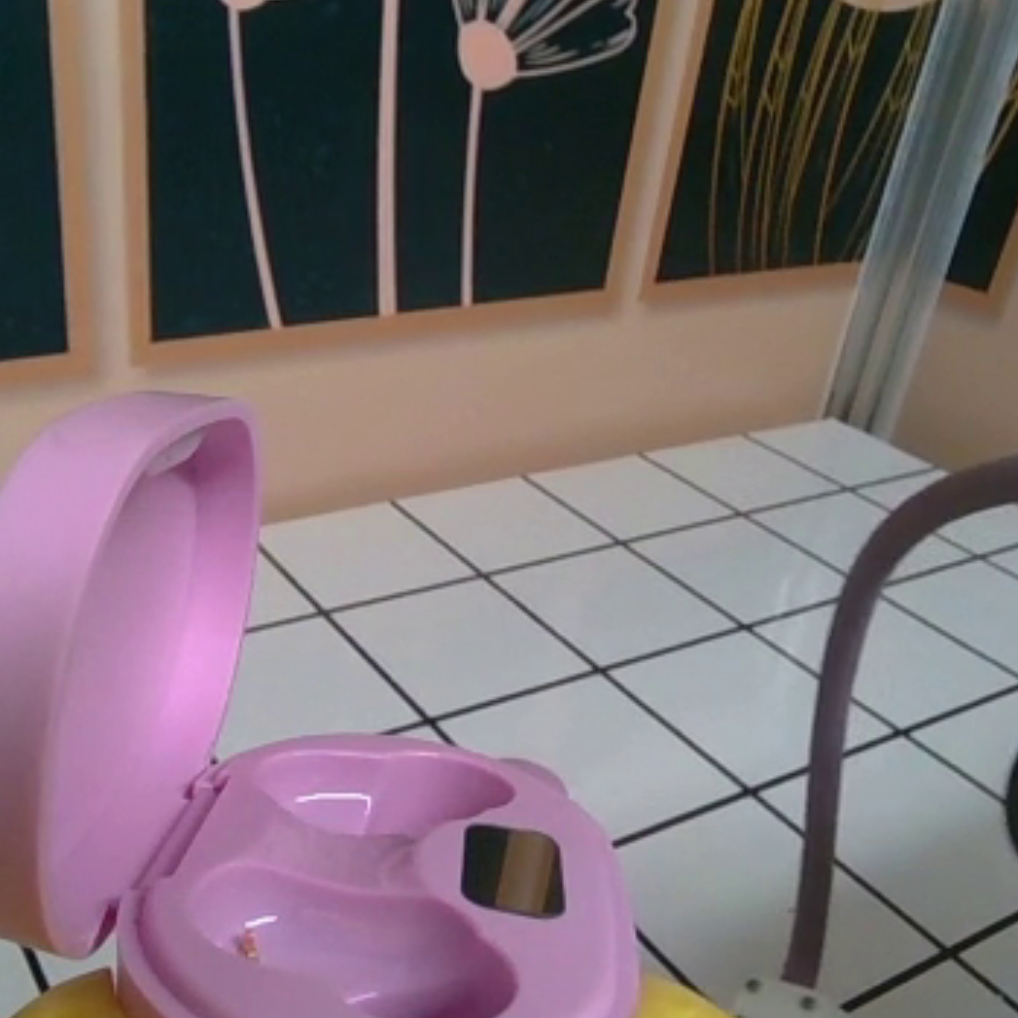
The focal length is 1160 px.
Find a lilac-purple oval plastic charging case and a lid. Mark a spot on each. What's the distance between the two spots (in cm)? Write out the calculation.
Lilac-purple oval plastic charging case: at (374, 929), depth ≈ 9.2 cm
Lid: at (16, 710), depth ≈ 6.8 cm
Gap across the image ≈ 2.9 cm
Depth gap = 9.2 - 6.8 = 2.4 cm
Distance = sqrt(gap across the image^2 + depth gap^2) = sqrt(2.9^2 + 2.4^2) = 3.8 cm
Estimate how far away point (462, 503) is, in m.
0.714
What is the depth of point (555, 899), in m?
0.094
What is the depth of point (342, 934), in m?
0.091
